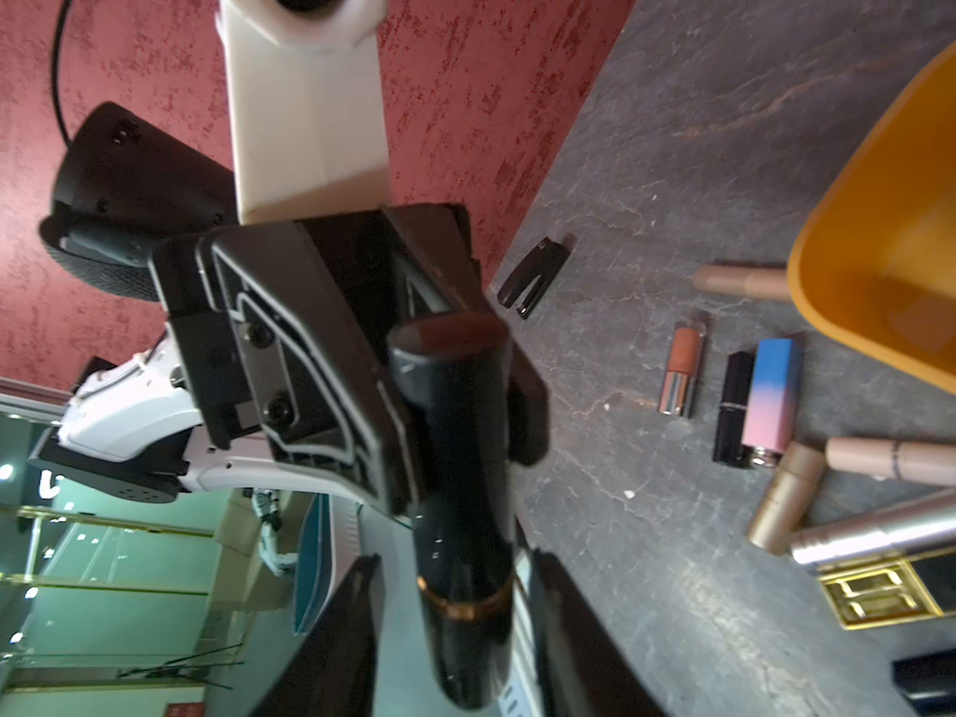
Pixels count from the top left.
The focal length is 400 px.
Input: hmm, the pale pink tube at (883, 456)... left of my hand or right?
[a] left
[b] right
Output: b
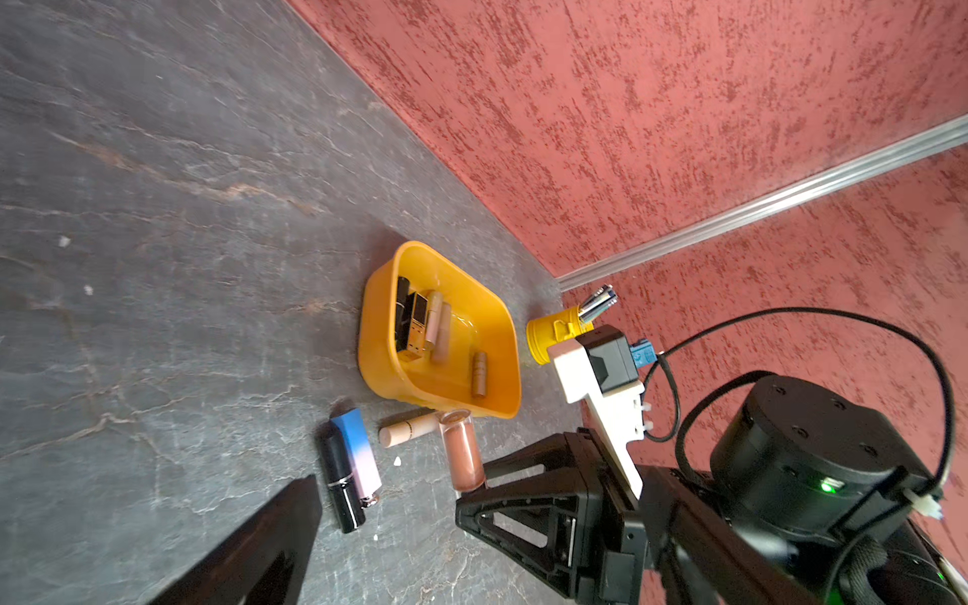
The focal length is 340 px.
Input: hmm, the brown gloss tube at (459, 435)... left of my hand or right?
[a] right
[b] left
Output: b
